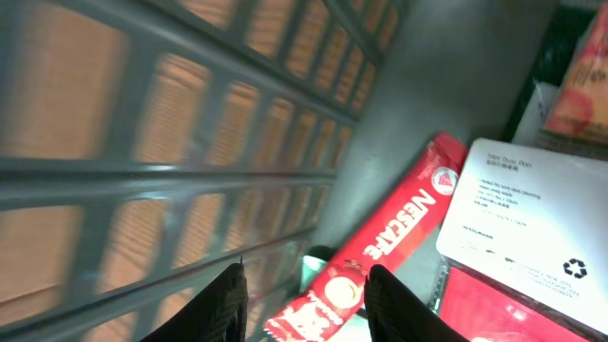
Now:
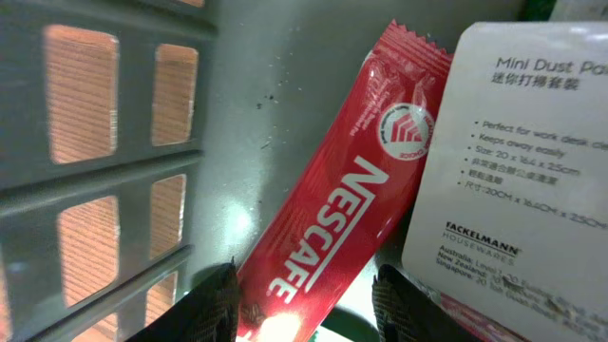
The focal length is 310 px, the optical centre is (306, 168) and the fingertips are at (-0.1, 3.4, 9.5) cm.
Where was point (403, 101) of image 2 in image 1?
[445, 166]
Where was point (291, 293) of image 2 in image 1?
[378, 254]
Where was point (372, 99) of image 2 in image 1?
[430, 163]
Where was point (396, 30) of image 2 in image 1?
[444, 135]
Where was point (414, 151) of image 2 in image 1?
[448, 190]
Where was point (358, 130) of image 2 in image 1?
[422, 176]
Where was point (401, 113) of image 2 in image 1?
[443, 171]
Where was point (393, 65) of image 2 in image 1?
[441, 149]
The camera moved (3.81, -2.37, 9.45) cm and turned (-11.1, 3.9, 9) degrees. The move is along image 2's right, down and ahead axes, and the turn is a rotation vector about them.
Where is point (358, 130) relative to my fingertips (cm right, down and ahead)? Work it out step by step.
Same point in image 1: (422, 176)
Lens distortion: small
Corrected for the turn = (422, 176) rotated by (11.1, -3.9, -9) degrees = (396, 99)
Parallax in x = 396 - 358 = 38 px
Pixels from centre = 396 - 306 = 90 px
Depth = (focal length · move right - pixels from centre · move ahead) / parallax = (310 · 3.81 - 90 · 9.45) / 38 = (1181.1 - 850.5) / 38 = 330.6 / 38 = 8.7 cm
Right of the camera = (x - centre x) · depth / focal length = (358 - 306) · 8.7 / 310 = 1.5 cm
Down from the camera = (y - centre y) · depth / focal length = (130 - 168) · 8.7 / 310 = -1.1 cm
From the fingertips = (right, down, depth) - fingertips = (1.5, -1.1, 8.7) - (-0.1, 3.4, 9.5) = (1.6, -4.5, -0.8) cm
Between the fingers? no
